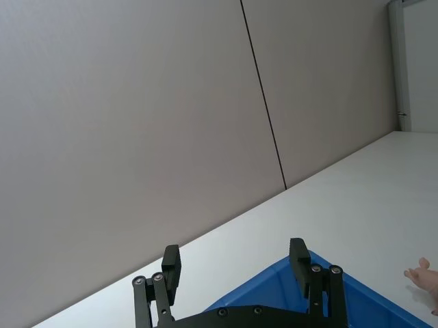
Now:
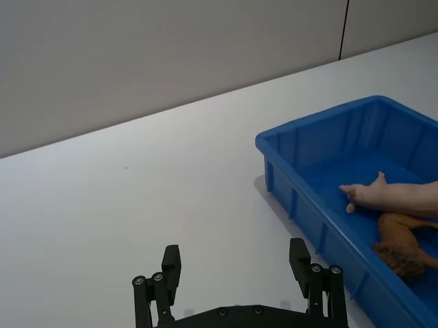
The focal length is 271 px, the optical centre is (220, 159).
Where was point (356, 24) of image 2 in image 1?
[290, 157]
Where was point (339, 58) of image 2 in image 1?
[285, 187]
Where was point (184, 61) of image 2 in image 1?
[135, 230]
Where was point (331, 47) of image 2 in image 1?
[275, 181]
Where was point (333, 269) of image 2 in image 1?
on the gripper
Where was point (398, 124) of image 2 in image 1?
hidden
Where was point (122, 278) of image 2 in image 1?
out of view
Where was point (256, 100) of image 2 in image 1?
[210, 252]
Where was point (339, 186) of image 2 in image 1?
out of view
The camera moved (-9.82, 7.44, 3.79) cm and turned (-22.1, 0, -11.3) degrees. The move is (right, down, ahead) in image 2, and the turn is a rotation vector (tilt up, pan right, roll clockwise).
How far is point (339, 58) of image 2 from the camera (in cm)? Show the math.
Match in image 1: (285, 187)
Lens distortion: small
With the camera's turn undone = (285, 187) rotated by (22.1, 0, 11.3) degrees = (290, 94)
Disparity in x = 290 - 339 = -49 px
Pixels from centre = 290 - 220 = 70 px
Depth = (focal length · move right - pixels from centre · move ahead) / disparity = (271 · (-9.82) - 70 · 3.79) / (-49) = (-2661.22 - 265.3) / (-49) = -2926.52 / (-49) = 59.7 cm
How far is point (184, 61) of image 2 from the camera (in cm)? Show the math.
Match in image 1: (135, 230)
Lens distortion: small
With the camera's turn undone = (135, 230) rotated by (22.1, 0, 11.3) degrees = (134, 107)
Disparity in x = 134 - 184 = -50 px
Pixels from centre = 134 - 220 = -86 px
Depth = (focal length · move right - pixels from centre · move ahead) / disparity = (271 · (-9.82) - (-86) · 3.79) / (-50) = (-2661.22 - (-325.94)) / (-50) = -2335.28 / (-50) = 46.7 cm
